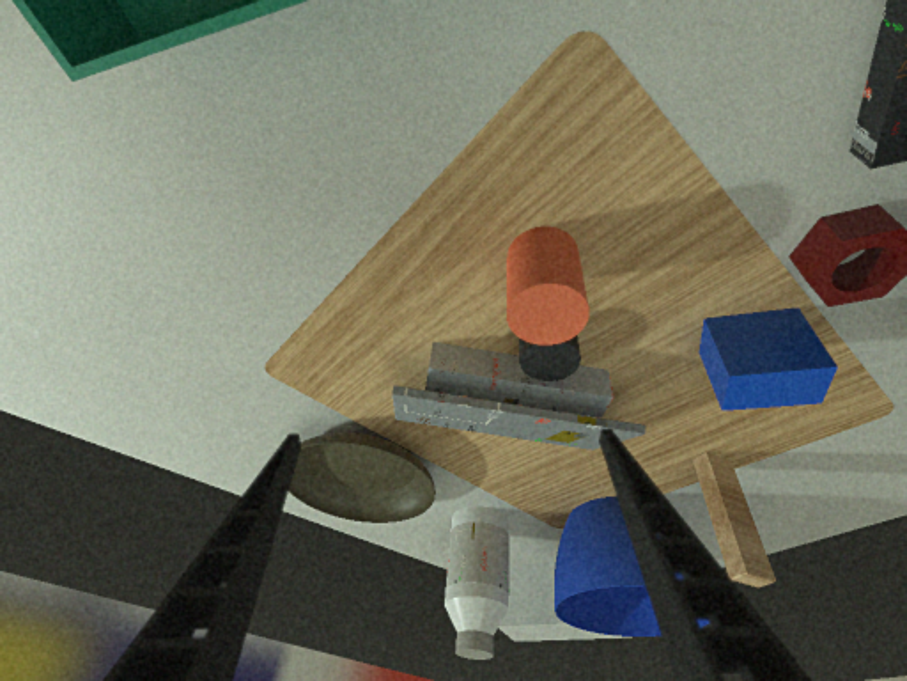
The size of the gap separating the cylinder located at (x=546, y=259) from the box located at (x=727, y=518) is 0.196 m.
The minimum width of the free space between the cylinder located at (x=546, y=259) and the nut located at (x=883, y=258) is 0.101 m.
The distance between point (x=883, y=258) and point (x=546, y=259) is 0.155 m.
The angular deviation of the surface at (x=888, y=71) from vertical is 1 deg.
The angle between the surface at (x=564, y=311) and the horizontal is 0 deg.
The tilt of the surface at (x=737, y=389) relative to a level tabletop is 1 deg.
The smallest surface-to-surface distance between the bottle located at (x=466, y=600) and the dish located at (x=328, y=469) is 0.045 m.
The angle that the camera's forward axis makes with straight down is 45 deg.
